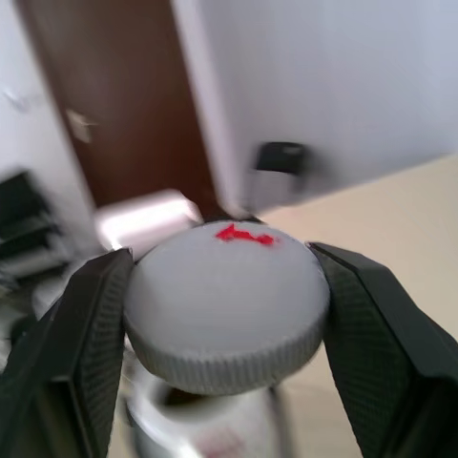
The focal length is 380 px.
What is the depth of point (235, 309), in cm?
8.3
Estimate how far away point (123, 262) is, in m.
0.092
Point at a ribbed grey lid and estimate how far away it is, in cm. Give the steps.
Position in the image: (228, 300)
Opposite edges: (125, 308), (326, 308)
Size in the image = 326 − 125 = 201 px
True size ≈ 4.4 cm
Depth = focal length × true size / size in the image = 380 × 4.4 / 201 = 8.3 cm
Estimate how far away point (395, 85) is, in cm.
84.1
